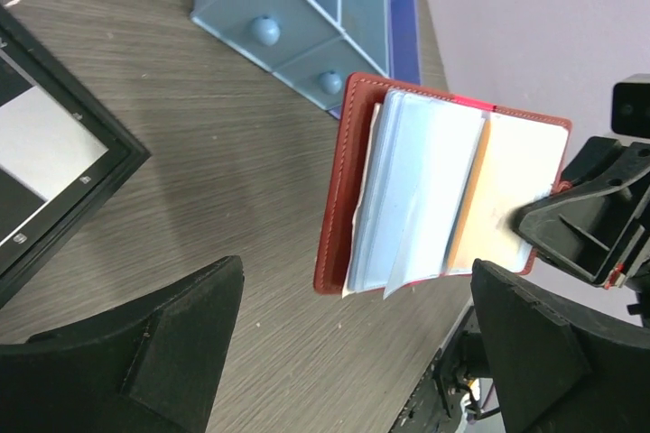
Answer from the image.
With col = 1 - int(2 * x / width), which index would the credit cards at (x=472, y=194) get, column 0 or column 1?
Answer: column 0
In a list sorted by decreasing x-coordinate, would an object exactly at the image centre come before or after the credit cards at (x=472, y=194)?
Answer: after
